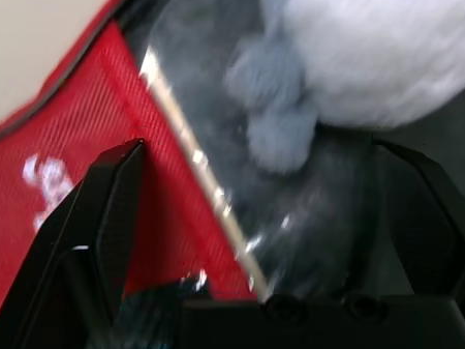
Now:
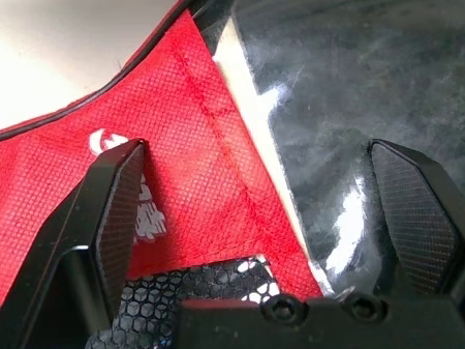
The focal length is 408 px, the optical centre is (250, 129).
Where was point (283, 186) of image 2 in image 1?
[216, 196]
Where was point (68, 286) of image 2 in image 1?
on the gripper
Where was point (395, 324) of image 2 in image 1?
on the gripper
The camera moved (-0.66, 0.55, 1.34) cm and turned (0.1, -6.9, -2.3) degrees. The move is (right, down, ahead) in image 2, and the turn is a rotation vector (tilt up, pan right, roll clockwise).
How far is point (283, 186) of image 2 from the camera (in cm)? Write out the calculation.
Same point in image 1: (216, 196)
Lens distortion: small
Corrected for the turn = (216, 196) rotated by (-0.1, 6.9, 2.3) degrees = (263, 196)
Disparity in x = 263 - 283 = -20 px
Pixels from centre = 263 - 250 = 13 px
Depth = (focal length × move right - pixels from centre × move ahead) / disparity = (408 × (-0.66) - 13 × 1.34) / (-20) = (-269.28 - 17.42) / (-20) = -286.7 / (-20) = 14.3 cm
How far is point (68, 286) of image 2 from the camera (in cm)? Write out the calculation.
Same point in image 1: it moves with the camera, so can't triangulate
Depth by eye ≈ 7.9 cm
